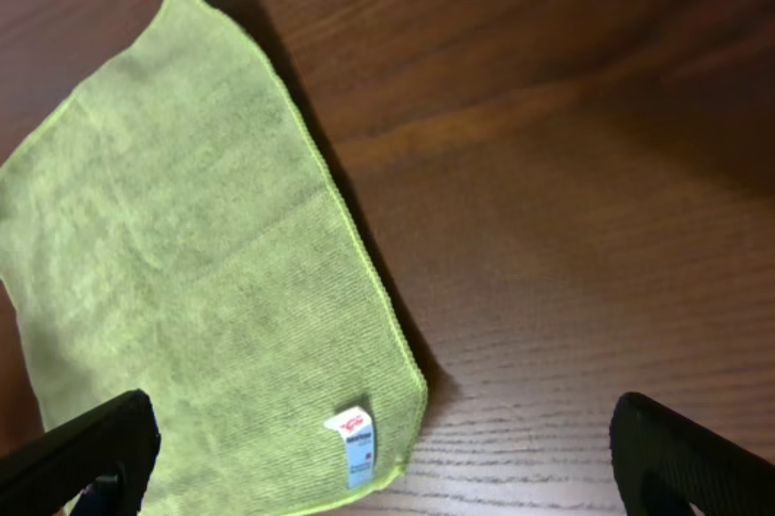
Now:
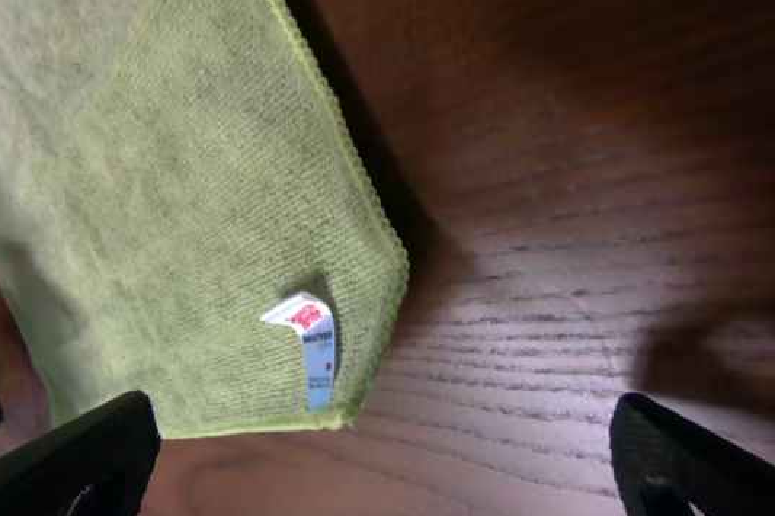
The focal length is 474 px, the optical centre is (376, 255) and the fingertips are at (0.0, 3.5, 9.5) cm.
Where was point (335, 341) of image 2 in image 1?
[373, 438]
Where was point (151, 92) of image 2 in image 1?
[257, 276]
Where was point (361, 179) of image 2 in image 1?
[401, 341]
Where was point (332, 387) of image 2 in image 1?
[372, 468]
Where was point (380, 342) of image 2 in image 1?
[412, 433]
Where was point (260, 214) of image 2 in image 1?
[327, 357]
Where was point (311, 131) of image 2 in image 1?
[370, 312]
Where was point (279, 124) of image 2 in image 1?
[350, 306]
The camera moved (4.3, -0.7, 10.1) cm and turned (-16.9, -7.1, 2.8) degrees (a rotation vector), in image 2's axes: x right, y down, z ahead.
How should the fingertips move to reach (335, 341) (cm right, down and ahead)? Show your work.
Match in image 1: (373, 438)
Lens distortion: small
With the camera's turn undone = (373, 438) rotated by (16.9, 7.1, -2.8) degrees = (436, 289)
Parallax in x = 436 - 335 = 101 px
Pixels from centre = 436 - 376 = 60 px
Depth = (focal length · move right - pixels from centre · move ahead) / parallax = (474 · 4.3 - 60 · 10.1) / 101 = (2038.2 - 606) / 101 = 1432.2 / 101 = 14.2 cm
Right of the camera = (x - centre x) · depth / focal length = (335 - 376) · 14.2 / 474 = -1.2 cm
Down from the camera = (y - centre y) · depth / focal length = (341 - 255) · 14.2 / 474 = 2.6 cm
Offset = (right, down, depth) - fingertips = (-1.2, 2.6, 14.2) - (0.0, 3.5, 9.5) = (-1.2, -0.9, 4.7) cm
Between the fingers? no
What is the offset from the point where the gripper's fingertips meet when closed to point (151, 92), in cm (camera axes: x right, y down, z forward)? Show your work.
Match in image 1: (257, 276)
Lens distortion: small
With the camera's turn undone = (257, 276) rotated by (16.9, 7.1, -2.8) degrees = (313, 139)
Parallax in x = 313 - 151 = 162 px
Pixels from centre = 313 - 376 = -63 px
Depth = (focal length · move right - pixels from centre · move ahead) / parallax = (474 · 4.3 - (-63) · 10.1) / 162 = (2038.2 - (-636.3)) / 162 = 2674.5 / 162 = 16.5 cm
Right of the camera = (x - centre x) · depth / focal length = (151 - 376) · 16.5 / 474 = -7.8 cm
Down from the camera = (y - centre y) · depth / focal length = (92 - 255) · 16.5 / 474 = -5.7 cm
Offset = (right, down, depth) - fingertips = (-7.8, -5.7, 16.5) - (0.0, 3.5, 9.5) = (-7.8, -9.2, 7.0) cm
Between the fingers? no
